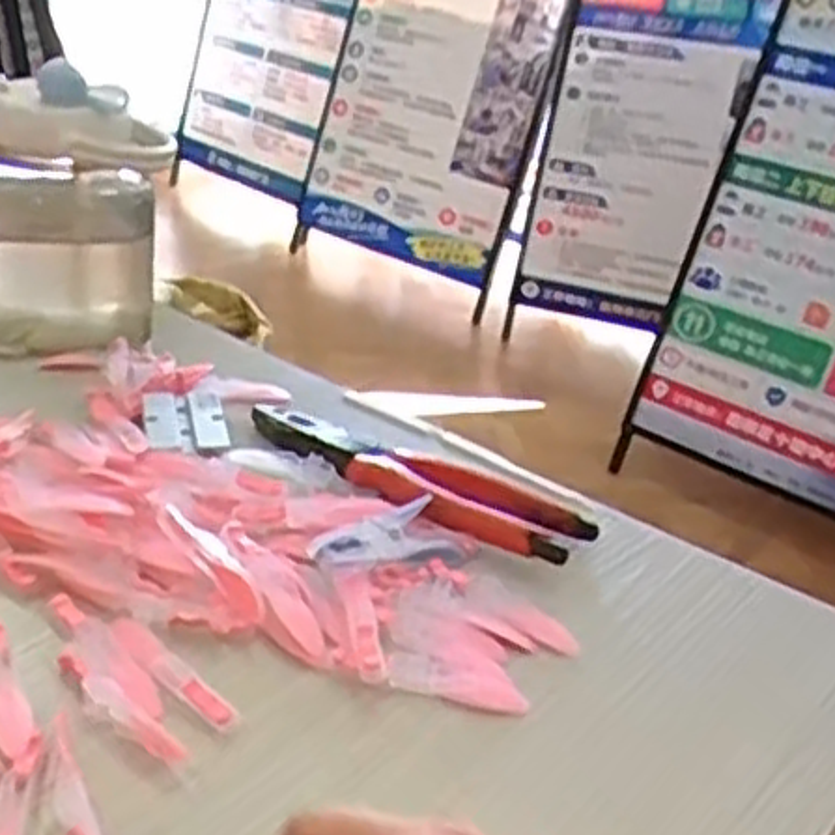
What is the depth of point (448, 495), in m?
0.576
